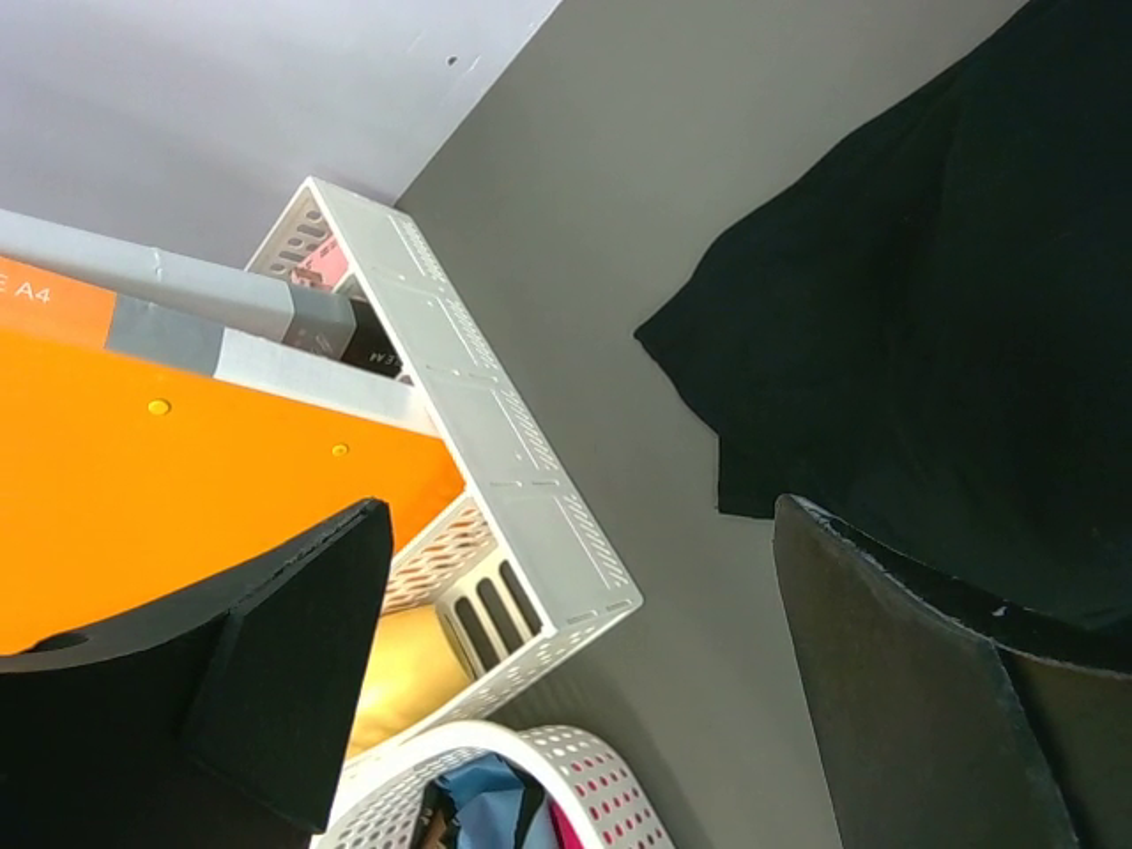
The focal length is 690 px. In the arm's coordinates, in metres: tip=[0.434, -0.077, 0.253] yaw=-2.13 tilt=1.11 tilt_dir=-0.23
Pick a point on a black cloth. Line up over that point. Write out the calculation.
Black cloth: at (897, 345)
Going straight down, the gripper lands at: (842, 518)
Error right in the image ≈ 0.031 m
Error up in the image ≈ 0.081 m
Image right, in the arm's axes = (cos(yaw), sin(yaw)) = (cos(-2.13), sin(-2.13)) = (-0.531, -0.848)
Image up, in the arm's axes = (-sin(yaw), cos(yaw)) = (0.848, -0.531)
Move = error right × image right + error up × image up = 0.031 × (-0.531, -0.848) + 0.081 × (0.848, -0.531) = (0.052, -0.069) m
Target = tip + move = (0.434, -0.077) + (0.052, -0.069) = (0.486, -0.146) m
Distance to move = √(0.052² + (-0.069)²) = 0.086 m
Already lined up (within 0.02 m)? 0.086 ≥ 0.02, so no
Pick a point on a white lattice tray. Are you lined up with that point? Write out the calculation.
White lattice tray: at (524, 579)
Going straight down, the gripper lands at: (842, 518)
Error right in the image ≈ -0.125 m
Error up in the image ≈ -0.028 m
Image right, in the arm's axes = (cos(yaw), sin(yaw)) = (cos(-2.13), sin(-2.13)) = (-0.531, -0.848)
Image up, in the arm's axes = (-sin(yaw), cos(yaw)) = (0.848, -0.531)
Move = error right × image right + error up × image up = -0.125 × (-0.531, -0.848) + (-0.028) × (0.848, -0.531) = (0.043, 0.121) m
Target = tip + move = (0.434, -0.077) + (0.043, 0.121) = (0.477, 0.044) m
Distance to move = √(0.043² + 0.121²) = 0.128 m
Lined up (within 0.02 m)? 0.128 ≥ 0.02, so no
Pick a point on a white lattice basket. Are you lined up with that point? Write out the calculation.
White lattice basket: at (595, 787)
Going straight down, the gripper lands at: (842, 518)
Error right in the image ≈ -0.112 m
Error up in the image ≈ -0.132 m
Image right, in the arm's axes = (cos(yaw), sin(yaw)) = (cos(-2.13), sin(-2.13)) = (-0.531, -0.848)
Image up, in the arm's axes = (-sin(yaw), cos(yaw)) = (0.848, -0.531)
Move = error right × image right + error up × image up = -0.112 × (-0.531, -0.848) + (-0.132) × (0.848, -0.531) = (-0.052, 0.165) m
Target = tip + move = (0.434, -0.077) + (-0.052, 0.165) = (0.382, 0.088) m
Distance to move = √((-0.052)² + 0.165²) = 0.173 m
Lined up (within 0.02 m)? 0.173 ≥ 0.02, so no
